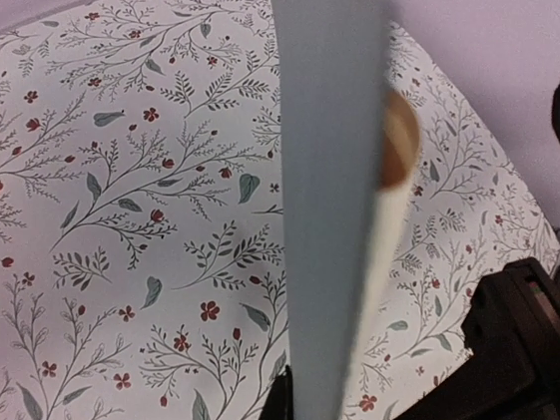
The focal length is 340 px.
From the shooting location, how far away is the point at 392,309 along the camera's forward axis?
31.9cm

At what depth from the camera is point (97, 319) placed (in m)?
0.24

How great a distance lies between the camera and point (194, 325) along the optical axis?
0.850 feet

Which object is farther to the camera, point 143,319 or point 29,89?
point 29,89

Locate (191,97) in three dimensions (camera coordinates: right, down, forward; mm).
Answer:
(-95, -120, 343)

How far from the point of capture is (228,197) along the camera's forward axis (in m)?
0.31

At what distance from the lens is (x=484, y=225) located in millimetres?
411

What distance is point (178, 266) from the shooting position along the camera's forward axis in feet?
0.90

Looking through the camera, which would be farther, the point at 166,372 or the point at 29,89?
the point at 29,89

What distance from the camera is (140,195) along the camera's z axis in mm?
287

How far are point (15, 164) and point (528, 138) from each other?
75.0 centimetres

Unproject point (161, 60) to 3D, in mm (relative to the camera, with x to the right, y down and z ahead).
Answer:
(-137, -172, 351)

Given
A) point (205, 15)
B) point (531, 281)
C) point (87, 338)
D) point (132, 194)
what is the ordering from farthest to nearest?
point (205, 15)
point (132, 194)
point (87, 338)
point (531, 281)

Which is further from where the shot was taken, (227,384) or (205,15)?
(205,15)

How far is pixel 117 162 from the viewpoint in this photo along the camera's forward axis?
29.1 cm

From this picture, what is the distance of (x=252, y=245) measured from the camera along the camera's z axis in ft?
0.99

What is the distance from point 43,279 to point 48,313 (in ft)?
0.09

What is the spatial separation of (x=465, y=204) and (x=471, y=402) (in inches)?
15.65

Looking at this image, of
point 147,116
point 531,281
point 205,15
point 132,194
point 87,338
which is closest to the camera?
point 531,281

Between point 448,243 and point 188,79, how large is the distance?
0.36 meters

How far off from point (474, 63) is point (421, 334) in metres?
0.50

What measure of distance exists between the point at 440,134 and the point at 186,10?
15.77 inches

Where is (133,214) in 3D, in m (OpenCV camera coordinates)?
(-0.128, 0.004, 0.278)
